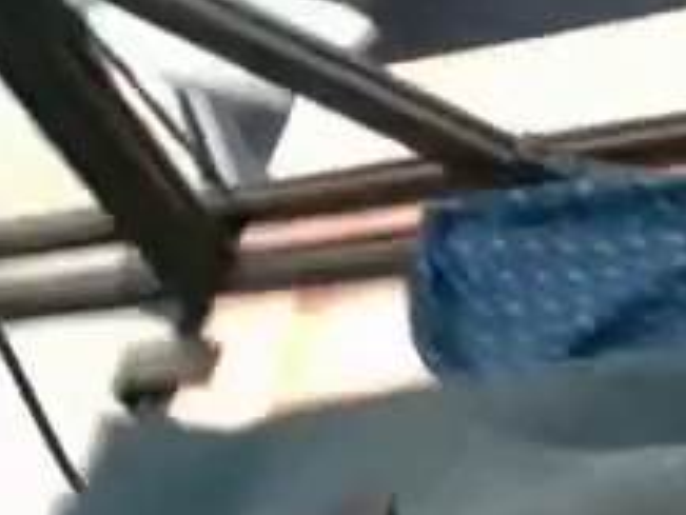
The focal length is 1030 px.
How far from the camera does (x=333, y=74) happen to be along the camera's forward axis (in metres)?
0.46

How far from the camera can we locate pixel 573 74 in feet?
1.93

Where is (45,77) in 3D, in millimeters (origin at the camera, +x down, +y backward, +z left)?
(-78, -494, 127)

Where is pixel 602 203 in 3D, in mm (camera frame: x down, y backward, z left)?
(-25, -467, -121)

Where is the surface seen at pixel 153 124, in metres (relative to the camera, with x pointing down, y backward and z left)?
(-0.063, -0.535, 0.088)

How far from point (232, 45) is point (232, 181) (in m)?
0.18

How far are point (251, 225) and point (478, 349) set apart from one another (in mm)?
198

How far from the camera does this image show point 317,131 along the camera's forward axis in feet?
2.14

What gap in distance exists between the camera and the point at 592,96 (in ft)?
1.86

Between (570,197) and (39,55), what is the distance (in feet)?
0.79

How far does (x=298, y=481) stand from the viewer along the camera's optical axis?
0.44 meters

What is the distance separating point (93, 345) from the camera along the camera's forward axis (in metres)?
0.61

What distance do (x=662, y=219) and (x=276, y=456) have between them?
203 millimetres

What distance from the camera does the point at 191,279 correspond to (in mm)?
580

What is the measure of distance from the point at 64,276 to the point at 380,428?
0.28m

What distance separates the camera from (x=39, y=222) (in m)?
0.69

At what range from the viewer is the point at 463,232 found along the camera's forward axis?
50.3 cm
